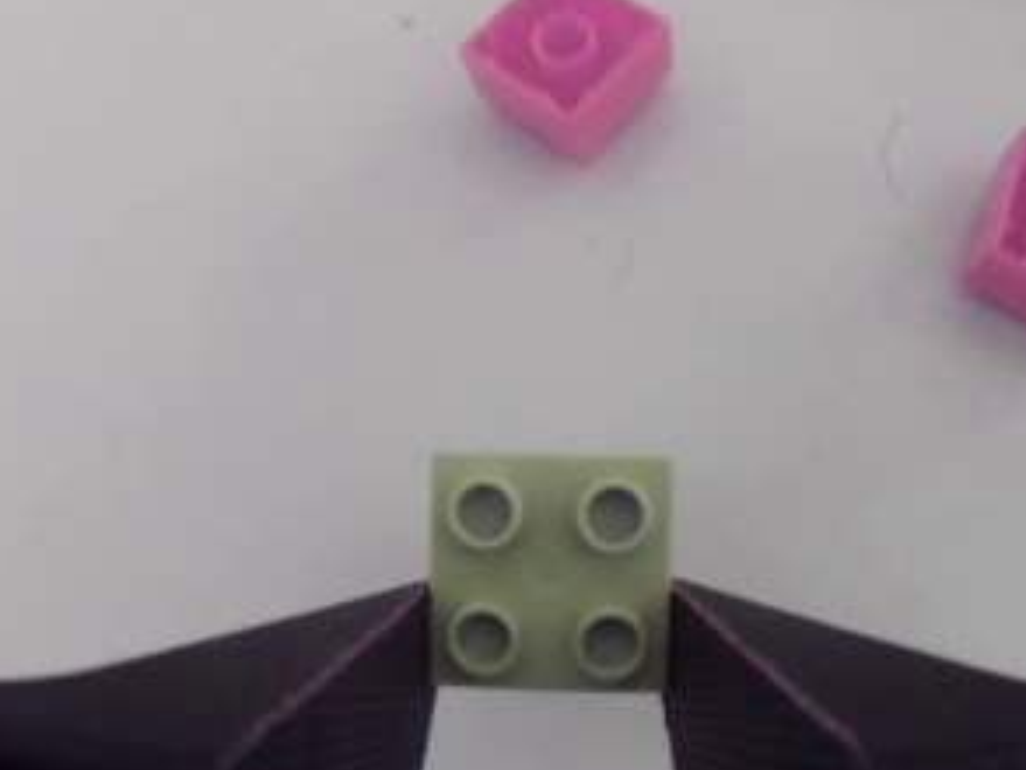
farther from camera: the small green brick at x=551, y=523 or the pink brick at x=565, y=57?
Looks like the pink brick.
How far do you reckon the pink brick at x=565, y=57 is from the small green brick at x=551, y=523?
roughly 10.5 cm
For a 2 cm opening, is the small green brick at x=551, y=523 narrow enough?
No.
